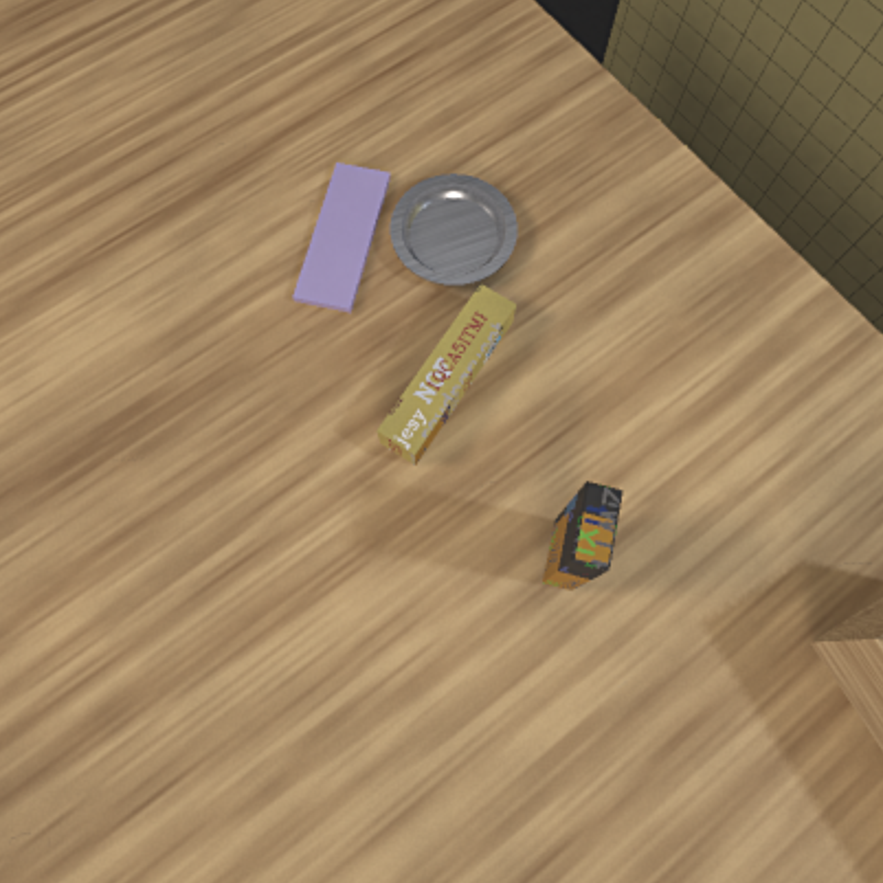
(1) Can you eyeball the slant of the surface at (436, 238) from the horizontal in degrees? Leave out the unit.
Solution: 0
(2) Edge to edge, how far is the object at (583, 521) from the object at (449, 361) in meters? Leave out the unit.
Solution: 0.057
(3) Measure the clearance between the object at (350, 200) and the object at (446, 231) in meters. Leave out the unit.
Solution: 0.008
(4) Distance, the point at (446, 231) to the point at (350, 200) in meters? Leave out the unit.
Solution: 0.046
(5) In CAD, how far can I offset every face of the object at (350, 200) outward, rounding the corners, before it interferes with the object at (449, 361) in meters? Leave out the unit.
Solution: 0.043
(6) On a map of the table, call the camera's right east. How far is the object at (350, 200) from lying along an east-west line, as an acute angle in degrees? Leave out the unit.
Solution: 77
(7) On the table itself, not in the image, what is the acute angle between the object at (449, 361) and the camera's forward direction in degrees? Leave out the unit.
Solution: 32
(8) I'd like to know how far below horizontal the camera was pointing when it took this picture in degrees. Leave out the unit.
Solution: 75
